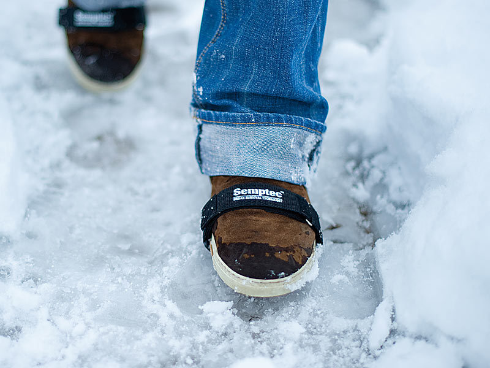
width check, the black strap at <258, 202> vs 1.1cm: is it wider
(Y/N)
Y
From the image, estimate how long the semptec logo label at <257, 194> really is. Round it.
About 5cm
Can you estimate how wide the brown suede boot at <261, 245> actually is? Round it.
About 11cm
